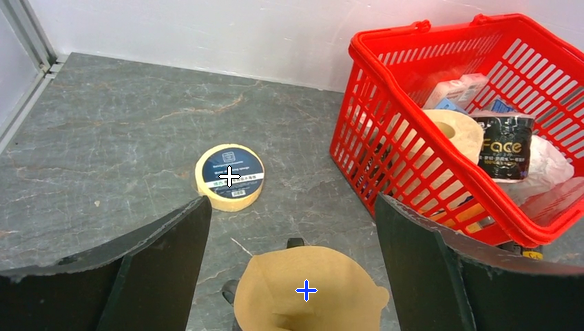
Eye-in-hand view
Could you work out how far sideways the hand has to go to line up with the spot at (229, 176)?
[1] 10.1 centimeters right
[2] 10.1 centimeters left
2

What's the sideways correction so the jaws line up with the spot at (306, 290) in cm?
1.1 centimeters right

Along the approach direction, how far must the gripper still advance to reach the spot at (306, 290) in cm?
0.5 centimeters

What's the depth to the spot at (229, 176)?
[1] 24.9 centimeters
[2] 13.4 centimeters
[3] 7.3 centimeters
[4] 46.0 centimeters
4

